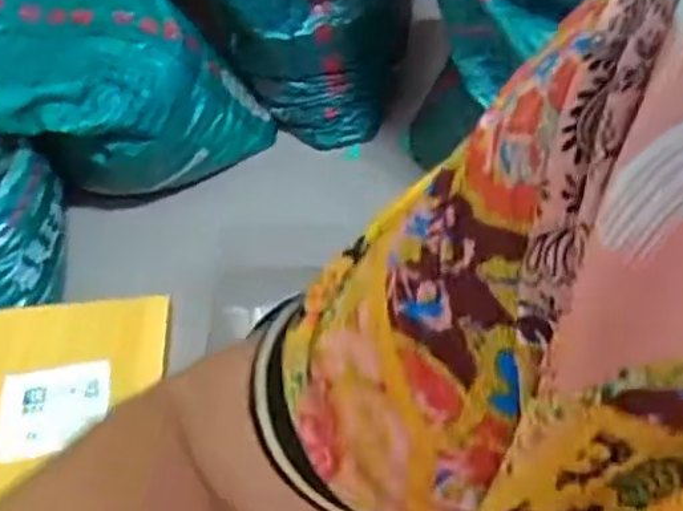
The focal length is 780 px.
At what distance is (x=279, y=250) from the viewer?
1.059 metres

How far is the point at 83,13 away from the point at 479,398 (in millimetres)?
954

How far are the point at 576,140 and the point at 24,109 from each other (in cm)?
88.0

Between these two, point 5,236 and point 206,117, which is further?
point 206,117

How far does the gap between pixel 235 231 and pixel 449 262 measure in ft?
2.759

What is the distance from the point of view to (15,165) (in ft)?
3.169

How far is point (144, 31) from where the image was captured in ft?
3.271

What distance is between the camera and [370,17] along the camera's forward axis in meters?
1.112

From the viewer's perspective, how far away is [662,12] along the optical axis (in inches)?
6.63

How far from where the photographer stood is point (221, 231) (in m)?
1.031

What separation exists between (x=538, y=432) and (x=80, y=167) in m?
0.973

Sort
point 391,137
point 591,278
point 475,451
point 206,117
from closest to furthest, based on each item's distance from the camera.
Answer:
point 591,278
point 475,451
point 206,117
point 391,137

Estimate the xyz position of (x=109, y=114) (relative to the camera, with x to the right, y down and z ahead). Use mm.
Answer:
(-292, -178, 964)

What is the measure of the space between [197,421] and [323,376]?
59 millimetres

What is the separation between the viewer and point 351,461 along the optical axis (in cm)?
22.8

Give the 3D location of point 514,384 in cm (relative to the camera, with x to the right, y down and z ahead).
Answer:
(4.4, 3.2, 20.7)

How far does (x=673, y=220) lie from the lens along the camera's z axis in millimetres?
164

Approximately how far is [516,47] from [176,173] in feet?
1.732

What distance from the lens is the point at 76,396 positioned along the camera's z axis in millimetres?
442

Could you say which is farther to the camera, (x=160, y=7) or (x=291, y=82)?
(x=291, y=82)

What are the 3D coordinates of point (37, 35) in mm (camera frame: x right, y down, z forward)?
(-404, -293, 1004)

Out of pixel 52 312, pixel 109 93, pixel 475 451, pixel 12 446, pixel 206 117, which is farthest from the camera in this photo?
pixel 206 117

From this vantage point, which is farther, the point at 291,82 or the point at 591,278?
the point at 291,82
